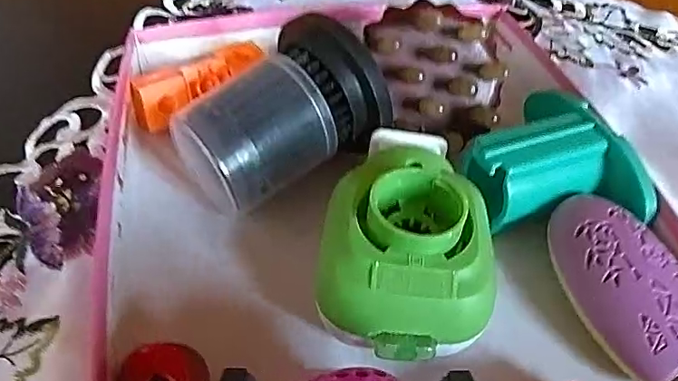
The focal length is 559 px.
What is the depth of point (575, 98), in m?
0.204
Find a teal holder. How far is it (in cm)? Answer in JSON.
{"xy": [556, 162], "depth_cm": 18.0}
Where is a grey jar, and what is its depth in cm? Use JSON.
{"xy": [256, 139], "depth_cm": 17.0}
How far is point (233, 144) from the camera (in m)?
0.167
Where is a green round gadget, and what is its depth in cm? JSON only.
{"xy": [402, 258], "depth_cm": 14.5}
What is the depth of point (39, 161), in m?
0.215
